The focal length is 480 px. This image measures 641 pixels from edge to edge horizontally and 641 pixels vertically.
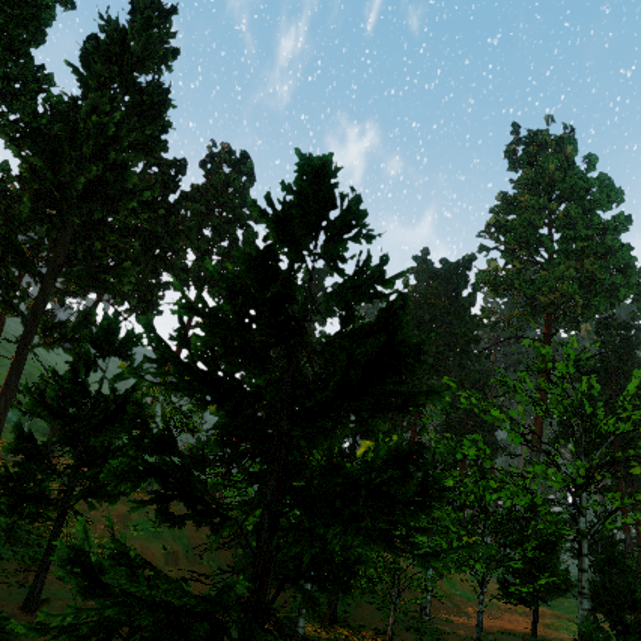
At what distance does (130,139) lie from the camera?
2959cm

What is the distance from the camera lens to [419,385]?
45.4m

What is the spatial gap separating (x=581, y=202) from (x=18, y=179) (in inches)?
2138

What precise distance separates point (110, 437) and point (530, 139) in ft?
201

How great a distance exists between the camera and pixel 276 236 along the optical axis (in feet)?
23.1

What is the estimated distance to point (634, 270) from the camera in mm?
46568

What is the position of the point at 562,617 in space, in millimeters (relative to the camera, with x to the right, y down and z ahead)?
(19006, 23430, 36108)

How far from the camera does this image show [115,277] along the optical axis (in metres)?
28.8

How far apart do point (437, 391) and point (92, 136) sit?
30.8 m

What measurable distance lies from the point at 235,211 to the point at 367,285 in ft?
122

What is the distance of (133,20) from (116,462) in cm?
3987

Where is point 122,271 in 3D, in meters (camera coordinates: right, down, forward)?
(-11.37, -2.69, 27.99)

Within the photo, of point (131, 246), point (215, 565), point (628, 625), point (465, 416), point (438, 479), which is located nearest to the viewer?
point (438, 479)

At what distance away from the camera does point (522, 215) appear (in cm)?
5659

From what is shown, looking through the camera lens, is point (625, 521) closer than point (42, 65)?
Yes

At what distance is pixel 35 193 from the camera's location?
1089 inches

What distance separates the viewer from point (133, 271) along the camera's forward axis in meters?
31.9

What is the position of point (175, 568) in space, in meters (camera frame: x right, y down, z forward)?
(-6.62, 11.38, 21.12)

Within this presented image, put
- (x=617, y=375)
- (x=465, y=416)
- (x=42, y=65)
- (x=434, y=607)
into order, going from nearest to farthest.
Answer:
(x=42, y=65) → (x=434, y=607) → (x=617, y=375) → (x=465, y=416)

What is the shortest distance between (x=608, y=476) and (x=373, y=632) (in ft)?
44.5

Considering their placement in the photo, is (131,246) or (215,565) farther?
(131,246)

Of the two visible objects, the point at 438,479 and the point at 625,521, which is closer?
the point at 438,479

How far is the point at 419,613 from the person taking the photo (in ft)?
100
